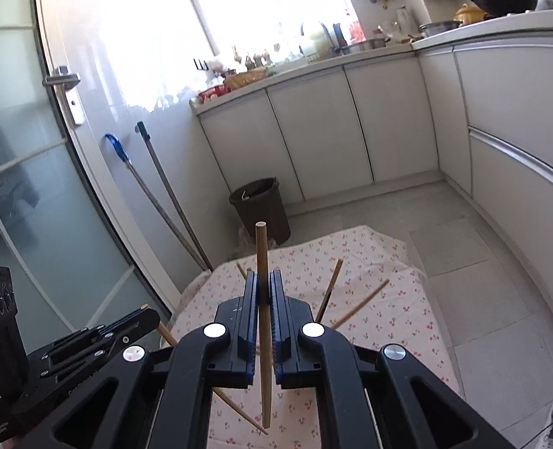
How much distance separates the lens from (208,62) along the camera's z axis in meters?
1.506

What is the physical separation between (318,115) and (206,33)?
1.267 m

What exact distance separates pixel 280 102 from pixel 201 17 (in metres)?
1.222

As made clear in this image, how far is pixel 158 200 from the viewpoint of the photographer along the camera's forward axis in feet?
2.910

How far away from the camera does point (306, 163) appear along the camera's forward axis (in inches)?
52.78

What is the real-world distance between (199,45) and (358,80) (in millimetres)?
1152

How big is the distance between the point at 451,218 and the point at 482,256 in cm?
28.5

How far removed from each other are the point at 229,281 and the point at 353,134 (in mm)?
944

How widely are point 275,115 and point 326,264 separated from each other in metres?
0.882

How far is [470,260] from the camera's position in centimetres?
75.1

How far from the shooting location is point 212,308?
2.131 ft

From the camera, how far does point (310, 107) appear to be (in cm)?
118.1

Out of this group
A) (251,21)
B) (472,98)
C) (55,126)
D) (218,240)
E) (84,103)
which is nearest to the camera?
(55,126)

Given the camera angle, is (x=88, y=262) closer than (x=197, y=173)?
Yes

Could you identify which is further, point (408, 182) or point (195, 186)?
point (408, 182)

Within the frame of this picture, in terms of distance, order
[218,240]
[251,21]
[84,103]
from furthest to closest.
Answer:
1. [251,21]
2. [218,240]
3. [84,103]

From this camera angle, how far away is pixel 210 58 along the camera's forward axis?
5.261 feet

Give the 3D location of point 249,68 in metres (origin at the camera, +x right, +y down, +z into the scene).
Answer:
(-0.182, -1.096, 1.595)

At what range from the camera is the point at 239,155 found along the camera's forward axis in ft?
4.486

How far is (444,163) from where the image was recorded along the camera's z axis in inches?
44.68

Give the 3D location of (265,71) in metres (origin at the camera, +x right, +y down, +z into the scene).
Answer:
(-0.055, -0.863, 1.289)

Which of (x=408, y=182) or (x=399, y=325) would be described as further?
(x=408, y=182)

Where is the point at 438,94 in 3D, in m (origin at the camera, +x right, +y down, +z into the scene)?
(0.749, -0.581, 0.912)
